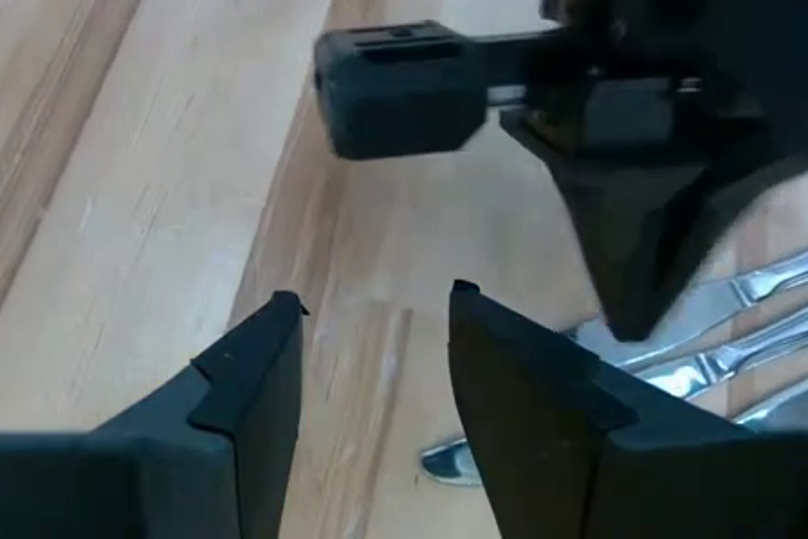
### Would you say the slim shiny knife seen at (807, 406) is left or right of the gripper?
right

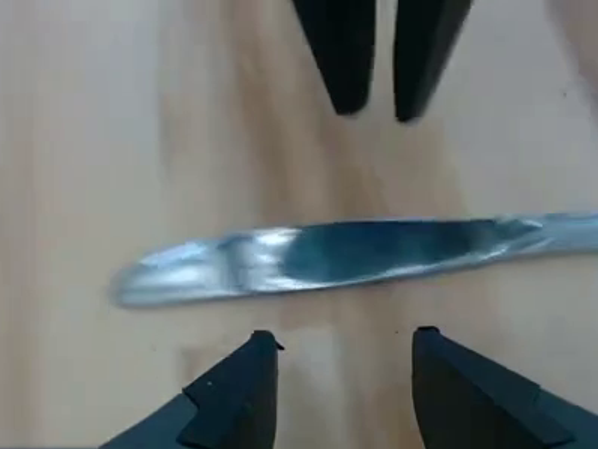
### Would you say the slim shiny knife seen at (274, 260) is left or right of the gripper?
left

